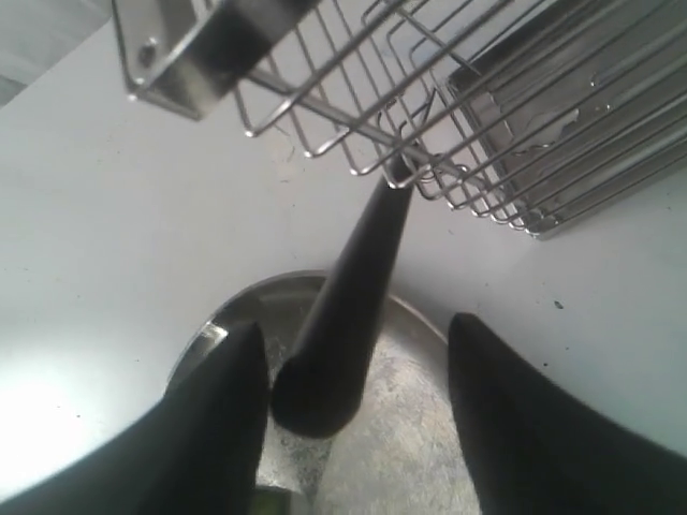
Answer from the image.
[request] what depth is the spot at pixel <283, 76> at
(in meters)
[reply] about 0.397 meters
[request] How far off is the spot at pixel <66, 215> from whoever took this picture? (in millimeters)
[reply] about 529 millimeters
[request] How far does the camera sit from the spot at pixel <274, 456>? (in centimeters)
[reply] about 31.7 centimeters
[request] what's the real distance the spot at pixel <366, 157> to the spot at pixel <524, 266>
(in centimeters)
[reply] about 12.2 centimeters
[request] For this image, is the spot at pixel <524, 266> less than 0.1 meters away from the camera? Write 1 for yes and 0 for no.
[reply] 0
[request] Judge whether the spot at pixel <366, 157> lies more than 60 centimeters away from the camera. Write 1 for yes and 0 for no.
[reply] 0
